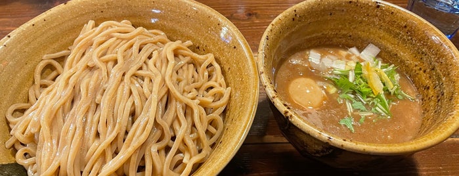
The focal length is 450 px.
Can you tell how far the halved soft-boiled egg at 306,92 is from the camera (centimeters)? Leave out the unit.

38.2

